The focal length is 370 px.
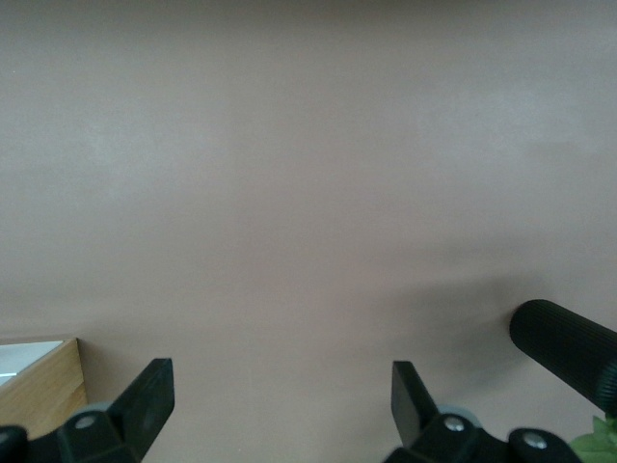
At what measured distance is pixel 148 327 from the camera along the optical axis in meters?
0.588

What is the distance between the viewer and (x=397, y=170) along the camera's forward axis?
574mm

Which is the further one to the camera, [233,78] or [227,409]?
[227,409]

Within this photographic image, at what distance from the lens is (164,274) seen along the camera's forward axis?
0.577 meters

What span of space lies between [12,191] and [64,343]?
0.240 m

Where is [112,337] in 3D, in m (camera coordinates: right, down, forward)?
(-0.315, 0.165, 0.587)

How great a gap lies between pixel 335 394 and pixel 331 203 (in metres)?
0.320

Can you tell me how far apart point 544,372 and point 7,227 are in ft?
2.942

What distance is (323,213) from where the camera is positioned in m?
0.577

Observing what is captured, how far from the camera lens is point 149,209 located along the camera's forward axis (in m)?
0.562

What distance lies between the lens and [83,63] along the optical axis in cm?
52.8

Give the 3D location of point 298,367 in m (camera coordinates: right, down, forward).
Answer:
(-0.021, 0.221, 0.611)

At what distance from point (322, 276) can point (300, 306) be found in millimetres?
60

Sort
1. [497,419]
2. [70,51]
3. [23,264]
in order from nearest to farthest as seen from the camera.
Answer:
[70,51] < [23,264] < [497,419]

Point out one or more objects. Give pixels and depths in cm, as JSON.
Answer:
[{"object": "black ribbed cylinder", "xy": [564, 341], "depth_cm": 50.2}, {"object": "box", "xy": [34, 391], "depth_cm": 48.0}, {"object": "leaf", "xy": [598, 447], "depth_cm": 44.3}]

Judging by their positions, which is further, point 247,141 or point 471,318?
point 471,318

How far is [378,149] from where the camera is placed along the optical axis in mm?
568

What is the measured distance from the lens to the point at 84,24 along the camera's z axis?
522 mm
